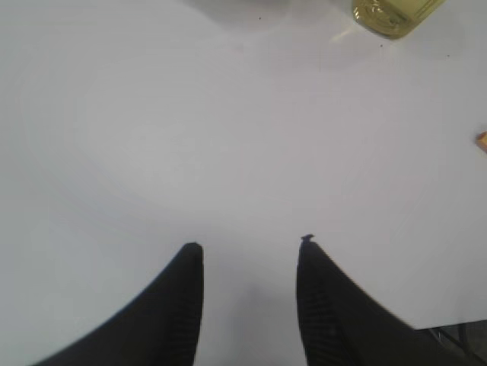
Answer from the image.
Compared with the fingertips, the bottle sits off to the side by 128mm right.
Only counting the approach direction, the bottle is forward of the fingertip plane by 260mm.
